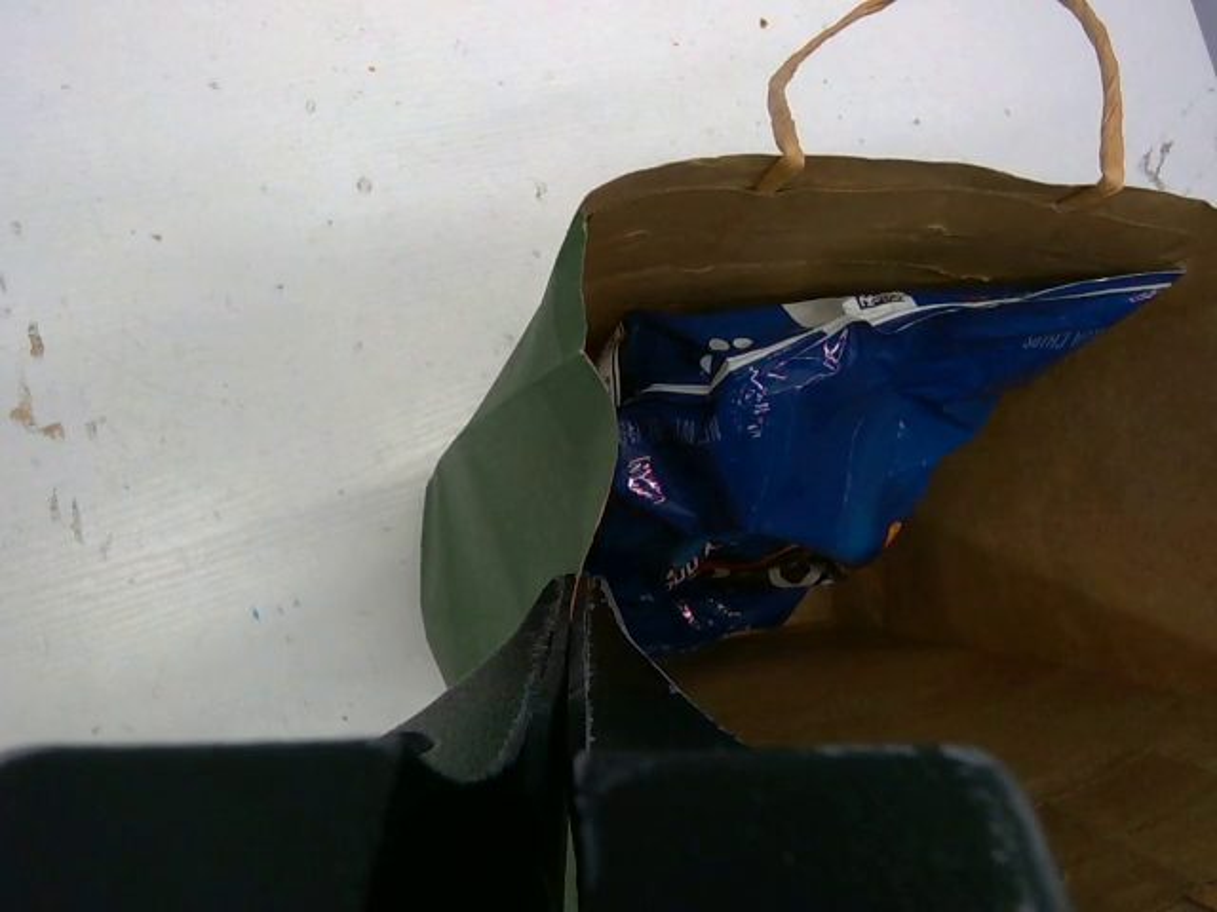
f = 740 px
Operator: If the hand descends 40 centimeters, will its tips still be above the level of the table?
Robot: No.
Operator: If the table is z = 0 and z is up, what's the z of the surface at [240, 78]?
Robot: Approx. 0.0 centimeters.
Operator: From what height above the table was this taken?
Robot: Approx. 37.8 centimeters.
